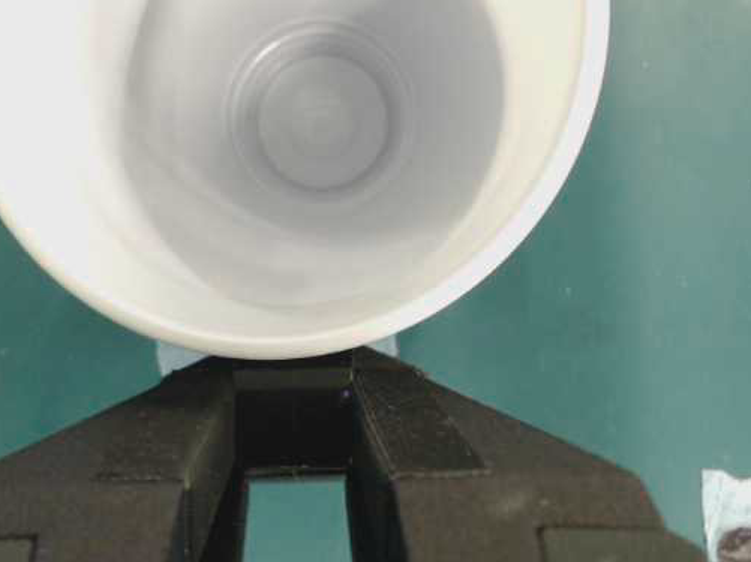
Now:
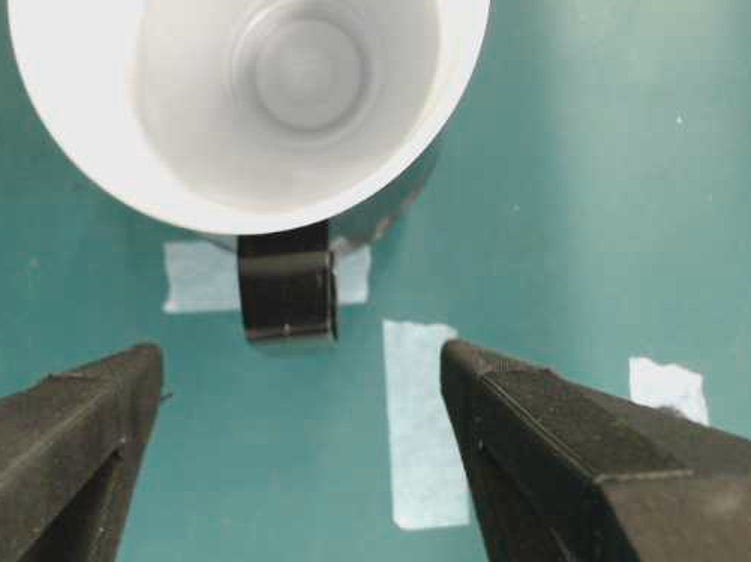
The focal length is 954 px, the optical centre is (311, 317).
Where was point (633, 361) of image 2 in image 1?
[706, 475]
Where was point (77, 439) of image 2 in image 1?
on the gripper
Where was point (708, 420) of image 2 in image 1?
out of view
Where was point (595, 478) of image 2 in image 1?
on the gripper
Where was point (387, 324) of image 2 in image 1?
hidden
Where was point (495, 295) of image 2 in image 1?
[541, 392]
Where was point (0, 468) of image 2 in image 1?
on the gripper
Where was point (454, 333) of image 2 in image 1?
hidden
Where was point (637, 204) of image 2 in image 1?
[712, 286]
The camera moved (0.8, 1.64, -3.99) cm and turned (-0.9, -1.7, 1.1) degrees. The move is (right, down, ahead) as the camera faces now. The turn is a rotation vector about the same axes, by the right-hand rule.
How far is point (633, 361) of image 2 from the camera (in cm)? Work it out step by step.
In image 1: (706, 475)
Lens distortion: small
Corrected for the turn = (706, 475) rotated by (0.9, 1.7, -1.1) degrees = (741, 454)
Disparity in x = 741 − 633 = 108 px
Pixels from centre = 741 − 311 = 430 px
Depth = (focal length × move right − pixels from centre × move ahead) / disparity = (954 × 0.8 − 430 × (-3.99)) / 108 = (763.2 − (-1715.7)) / 108 = 2478.9 / 108 = 23.0 cm
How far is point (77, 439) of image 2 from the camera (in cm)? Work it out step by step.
In image 1: it moves with the camera, so can't triangulate
Estimated depth ≈ 10.5 cm
